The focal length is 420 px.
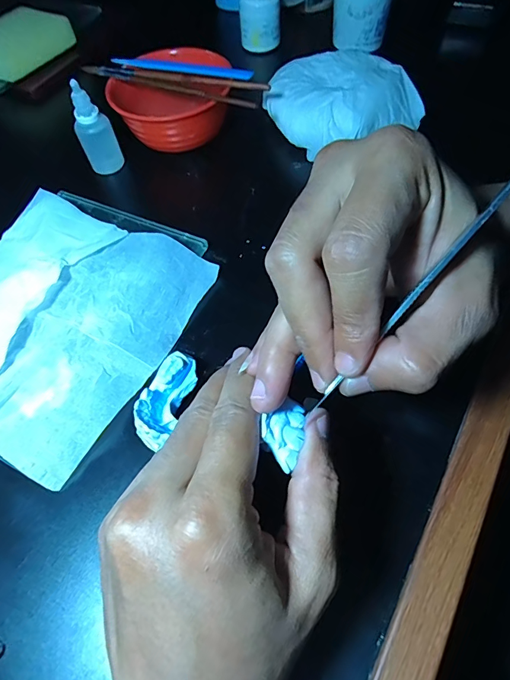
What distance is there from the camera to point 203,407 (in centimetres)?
17.8

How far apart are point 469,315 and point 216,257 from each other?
8.33 inches

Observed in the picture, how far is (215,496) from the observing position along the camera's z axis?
13.5 cm

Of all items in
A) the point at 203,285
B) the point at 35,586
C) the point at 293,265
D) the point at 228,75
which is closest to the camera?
the point at 293,265

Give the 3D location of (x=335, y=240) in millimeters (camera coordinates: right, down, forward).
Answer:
(26, -33, 135)

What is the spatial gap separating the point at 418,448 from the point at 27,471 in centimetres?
22.5

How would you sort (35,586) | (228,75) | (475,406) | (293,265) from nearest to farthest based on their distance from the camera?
1. (293,265)
2. (35,586)
3. (475,406)
4. (228,75)

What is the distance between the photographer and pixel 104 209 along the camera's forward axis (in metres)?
0.353

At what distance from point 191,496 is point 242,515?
0.018 meters

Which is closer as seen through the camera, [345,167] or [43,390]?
[345,167]

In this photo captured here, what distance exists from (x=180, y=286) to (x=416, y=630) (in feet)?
0.797

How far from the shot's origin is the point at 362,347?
0.149 m

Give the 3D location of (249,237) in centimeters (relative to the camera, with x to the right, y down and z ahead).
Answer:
(-0.4, -8.2, 33.2)

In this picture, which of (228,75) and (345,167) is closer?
(345,167)

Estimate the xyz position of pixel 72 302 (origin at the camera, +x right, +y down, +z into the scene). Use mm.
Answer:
(-129, -27, 293)

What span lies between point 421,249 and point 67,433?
8.38 inches

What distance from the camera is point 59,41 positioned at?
0.472 metres

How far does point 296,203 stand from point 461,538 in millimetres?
186

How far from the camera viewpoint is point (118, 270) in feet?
0.969

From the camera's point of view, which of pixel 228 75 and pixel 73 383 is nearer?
pixel 73 383

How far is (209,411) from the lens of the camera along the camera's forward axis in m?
0.177

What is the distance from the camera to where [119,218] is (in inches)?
13.44

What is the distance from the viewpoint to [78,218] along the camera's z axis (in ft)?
1.080
